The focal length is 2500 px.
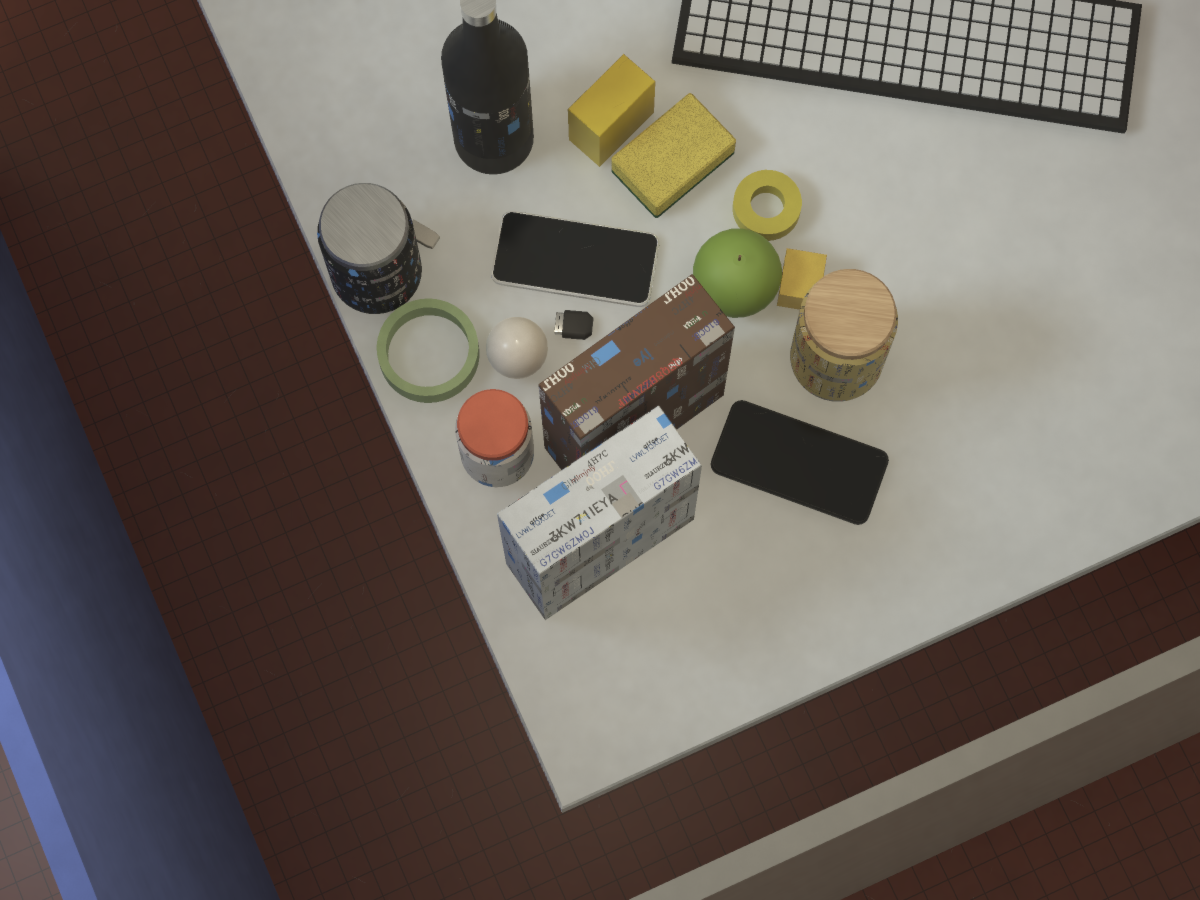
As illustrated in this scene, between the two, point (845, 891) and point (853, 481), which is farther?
point (845, 891)

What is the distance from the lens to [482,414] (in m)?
2.192

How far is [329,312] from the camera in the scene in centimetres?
301.2

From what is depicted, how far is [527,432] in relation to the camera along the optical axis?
2.197 meters

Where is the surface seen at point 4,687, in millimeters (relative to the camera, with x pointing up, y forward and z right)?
(-155, 1636, -389)

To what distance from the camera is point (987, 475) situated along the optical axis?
228.6cm

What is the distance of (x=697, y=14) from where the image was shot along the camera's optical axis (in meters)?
2.384

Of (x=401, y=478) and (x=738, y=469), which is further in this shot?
(x=401, y=478)

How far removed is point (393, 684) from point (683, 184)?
83.5cm

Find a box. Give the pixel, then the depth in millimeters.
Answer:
(639, 373), 2091 millimeters

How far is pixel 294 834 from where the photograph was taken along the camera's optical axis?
2854 mm

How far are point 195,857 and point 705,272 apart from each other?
2.276ft

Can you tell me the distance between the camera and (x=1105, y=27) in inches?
93.65

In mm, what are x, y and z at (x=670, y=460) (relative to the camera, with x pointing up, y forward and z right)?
(-9, 2081, 59)

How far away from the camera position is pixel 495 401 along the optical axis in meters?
2.195

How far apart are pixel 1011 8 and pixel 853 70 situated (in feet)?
0.544

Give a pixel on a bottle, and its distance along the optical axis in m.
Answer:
[488, 90], 2.174 m

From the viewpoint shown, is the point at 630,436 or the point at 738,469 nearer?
the point at 630,436

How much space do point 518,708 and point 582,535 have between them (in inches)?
9.40
